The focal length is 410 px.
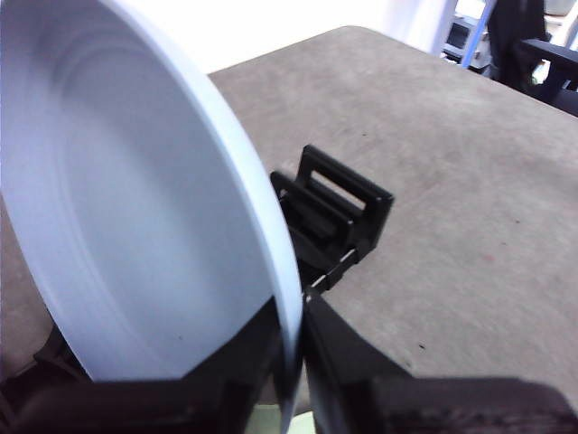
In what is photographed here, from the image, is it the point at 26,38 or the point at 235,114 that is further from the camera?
the point at 235,114

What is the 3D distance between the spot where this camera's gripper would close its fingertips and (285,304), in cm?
3.3

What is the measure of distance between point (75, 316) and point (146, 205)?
83 millimetres

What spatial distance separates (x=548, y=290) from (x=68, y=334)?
1.516 feet

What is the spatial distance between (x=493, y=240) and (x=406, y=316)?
0.171 m

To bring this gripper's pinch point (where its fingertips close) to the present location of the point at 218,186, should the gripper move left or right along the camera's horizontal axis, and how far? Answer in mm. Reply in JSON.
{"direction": "left", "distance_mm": 26}

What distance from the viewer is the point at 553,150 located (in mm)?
661

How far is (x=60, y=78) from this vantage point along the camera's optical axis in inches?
6.50

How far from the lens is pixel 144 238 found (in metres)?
0.178

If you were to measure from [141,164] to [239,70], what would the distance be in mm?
620

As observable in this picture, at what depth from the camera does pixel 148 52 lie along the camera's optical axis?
130mm

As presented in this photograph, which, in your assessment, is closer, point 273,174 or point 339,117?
point 273,174

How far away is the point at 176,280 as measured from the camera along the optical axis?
0.175 metres

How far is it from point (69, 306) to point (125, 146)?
0.098 metres

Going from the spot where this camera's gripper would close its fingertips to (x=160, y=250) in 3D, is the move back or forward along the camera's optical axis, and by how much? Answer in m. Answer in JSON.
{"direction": "forward", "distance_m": 0.042}

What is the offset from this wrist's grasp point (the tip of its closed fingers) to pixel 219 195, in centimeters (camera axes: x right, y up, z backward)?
(-2.6, 3.4, -0.5)

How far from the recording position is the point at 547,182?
23.53 inches

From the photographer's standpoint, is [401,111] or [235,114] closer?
[235,114]

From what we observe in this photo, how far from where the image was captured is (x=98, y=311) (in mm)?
208

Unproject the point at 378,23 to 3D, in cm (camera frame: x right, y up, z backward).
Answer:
(20.9, 49.3, -104.3)

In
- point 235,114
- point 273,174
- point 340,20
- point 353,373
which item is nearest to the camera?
point 353,373

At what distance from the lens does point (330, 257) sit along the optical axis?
1.368 ft

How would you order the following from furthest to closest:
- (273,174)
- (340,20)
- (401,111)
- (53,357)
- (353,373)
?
(340,20), (401,111), (273,174), (53,357), (353,373)

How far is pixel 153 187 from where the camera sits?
0.162 meters

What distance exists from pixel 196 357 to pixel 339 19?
0.893 m

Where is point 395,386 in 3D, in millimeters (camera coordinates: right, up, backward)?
(13, -23, -56)

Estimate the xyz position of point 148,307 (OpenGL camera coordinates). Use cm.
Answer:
(-6.9, -4.2, -19.3)
